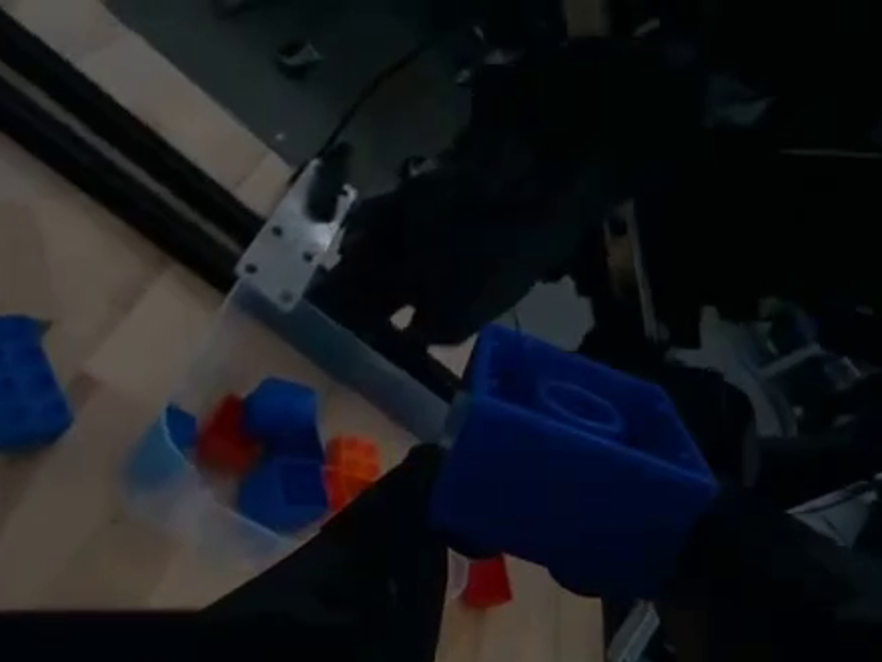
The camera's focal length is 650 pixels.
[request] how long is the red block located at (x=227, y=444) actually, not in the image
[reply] 0.040 m
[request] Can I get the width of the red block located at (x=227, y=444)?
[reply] 0.028 m
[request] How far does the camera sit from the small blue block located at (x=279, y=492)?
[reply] 0.366 m
